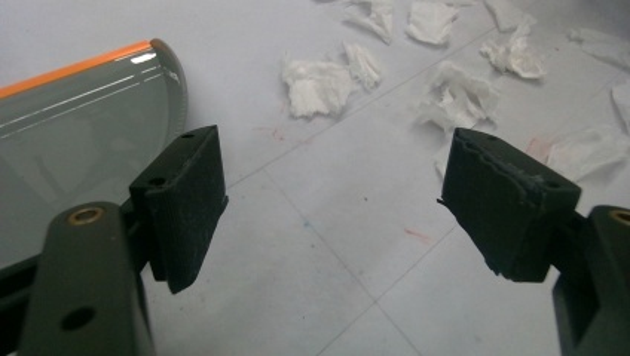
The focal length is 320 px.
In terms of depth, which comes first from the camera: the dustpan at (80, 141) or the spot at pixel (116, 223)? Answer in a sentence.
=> Comparing how far the dustpan at (80, 141) and the spot at pixel (116, 223) are from the camera, the nearer is the spot at pixel (116, 223).
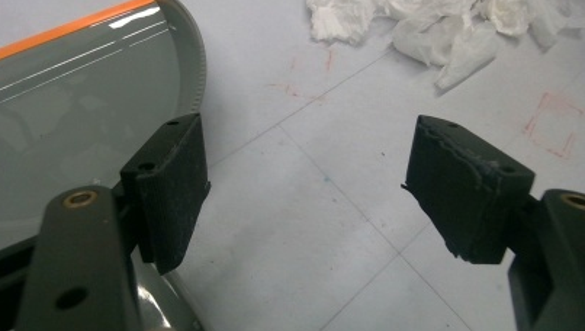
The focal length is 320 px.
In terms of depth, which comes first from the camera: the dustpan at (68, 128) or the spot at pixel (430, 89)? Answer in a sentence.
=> Comparing how far the dustpan at (68, 128) and the spot at pixel (430, 89) are from the camera, the nearer is the dustpan at (68, 128).
